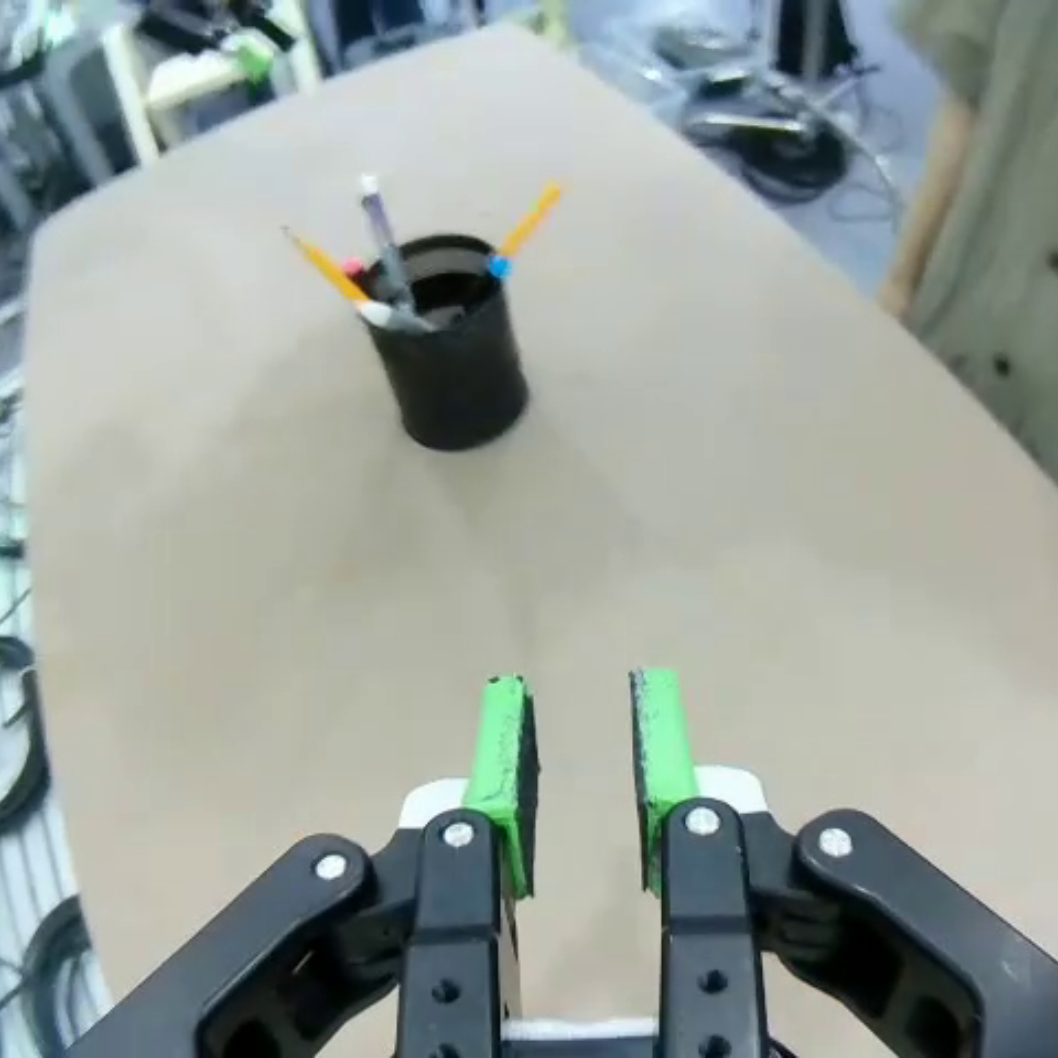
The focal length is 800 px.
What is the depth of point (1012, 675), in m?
0.357
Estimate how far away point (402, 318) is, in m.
0.379
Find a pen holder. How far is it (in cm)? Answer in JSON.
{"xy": [457, 380], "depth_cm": 41.3}
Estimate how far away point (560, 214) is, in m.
0.574
